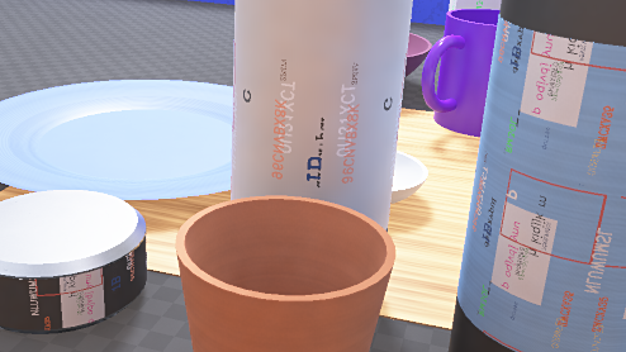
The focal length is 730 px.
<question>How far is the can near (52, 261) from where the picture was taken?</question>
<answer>0.303 m</answer>
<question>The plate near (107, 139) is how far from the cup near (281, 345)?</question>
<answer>0.348 m</answer>
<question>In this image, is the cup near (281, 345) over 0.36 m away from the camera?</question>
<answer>no</answer>
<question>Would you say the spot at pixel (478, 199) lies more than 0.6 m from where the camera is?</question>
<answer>no</answer>
